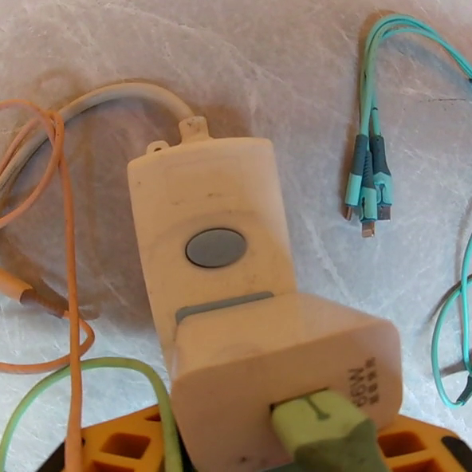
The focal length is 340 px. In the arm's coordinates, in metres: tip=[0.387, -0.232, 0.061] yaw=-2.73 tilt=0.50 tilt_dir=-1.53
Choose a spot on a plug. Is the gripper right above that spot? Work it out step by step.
Plug: pixel (287, 363)
Spot straight below the gripper: (266, 407)
Offset right in the picture ≈ -0.003 m
Offset up in the picture ≈ 0.026 m
Picture right, in the arm's axes = (cos(yaw), sin(yaw)) = (cos(-2.73), sin(-2.73)) = (-0.916, -0.400)
Picture up, in the arm's axes = (-sin(yaw), cos(yaw)) = (0.400, -0.916)
Move = offset right * picture right + offset up * picture up = -0.003 * (-0.916, -0.400) + 0.026 * (0.400, -0.916) = (0.013, -0.023) m
New position = tip + move = (0.387, -0.232) + (0.013, -0.023) = (0.400, -0.255) m
Length of the move = sqrt(0.013^2 + (-0.023)^2) = 0.026 m
Lined up (within 0.02 m)? 0.026 >= 0.02, so no
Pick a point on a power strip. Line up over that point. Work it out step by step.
Power strip: pixel (208, 203)
Spot straight below the gripper: (266, 407)
Offset right in the picture ≈ -0.014 m
Offset up in the picture ≈ 0.061 m
Picture right, in the arm's axes = (cos(yaw), sin(yaw)) = (cos(-2.73), sin(-2.73)) = (-0.916, -0.400)
Picture up, in the arm's axes = (-sin(yaw), cos(yaw)) = (0.400, -0.916)
Move = offset right * picture right + offset up * picture up = -0.014 * (-0.916, -0.400) + 0.061 * (0.400, -0.916) = (0.037, -0.050) m
New position = tip + move = (0.387, -0.232) + (0.037, -0.050) = (0.424, -0.282) m
Length of the move = sqrt(0.037^2 + (-0.050)^2) = 0.062 m
Already lined up (within 0.02 m)? 0.062 >= 0.02, so no
